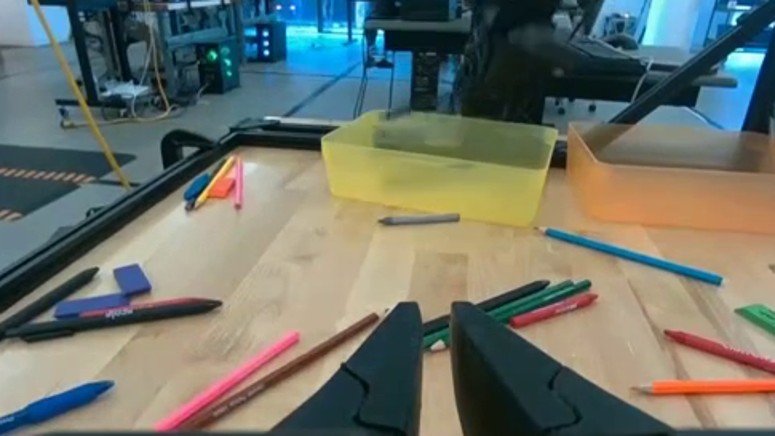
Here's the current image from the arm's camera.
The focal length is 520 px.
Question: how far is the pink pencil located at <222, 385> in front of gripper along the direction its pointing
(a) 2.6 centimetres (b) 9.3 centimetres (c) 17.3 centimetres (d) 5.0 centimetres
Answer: (c) 17.3 centimetres

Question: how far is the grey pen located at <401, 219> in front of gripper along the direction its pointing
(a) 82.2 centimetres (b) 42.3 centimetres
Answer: (b) 42.3 centimetres

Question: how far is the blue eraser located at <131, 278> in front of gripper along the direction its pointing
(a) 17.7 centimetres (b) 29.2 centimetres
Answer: (b) 29.2 centimetres

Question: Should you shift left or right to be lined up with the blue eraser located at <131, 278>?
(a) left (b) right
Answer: (a) left

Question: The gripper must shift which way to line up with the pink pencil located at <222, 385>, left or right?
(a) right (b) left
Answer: (b) left

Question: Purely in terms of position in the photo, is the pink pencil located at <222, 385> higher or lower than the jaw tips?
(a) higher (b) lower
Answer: (b) lower

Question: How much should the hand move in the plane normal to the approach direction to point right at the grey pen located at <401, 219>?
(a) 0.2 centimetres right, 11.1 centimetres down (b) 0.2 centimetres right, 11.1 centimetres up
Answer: (a) 0.2 centimetres right, 11.1 centimetres down

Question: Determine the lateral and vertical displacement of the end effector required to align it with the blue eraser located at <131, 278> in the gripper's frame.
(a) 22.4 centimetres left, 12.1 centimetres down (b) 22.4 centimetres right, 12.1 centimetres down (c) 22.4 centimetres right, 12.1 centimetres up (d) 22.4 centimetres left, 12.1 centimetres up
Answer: (a) 22.4 centimetres left, 12.1 centimetres down

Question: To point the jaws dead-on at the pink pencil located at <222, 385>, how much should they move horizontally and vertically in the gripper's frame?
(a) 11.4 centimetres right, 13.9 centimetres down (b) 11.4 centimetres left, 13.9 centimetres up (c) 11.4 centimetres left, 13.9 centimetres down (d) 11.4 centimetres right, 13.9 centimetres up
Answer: (c) 11.4 centimetres left, 13.9 centimetres down

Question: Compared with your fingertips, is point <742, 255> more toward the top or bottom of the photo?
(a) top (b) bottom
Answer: (a) top

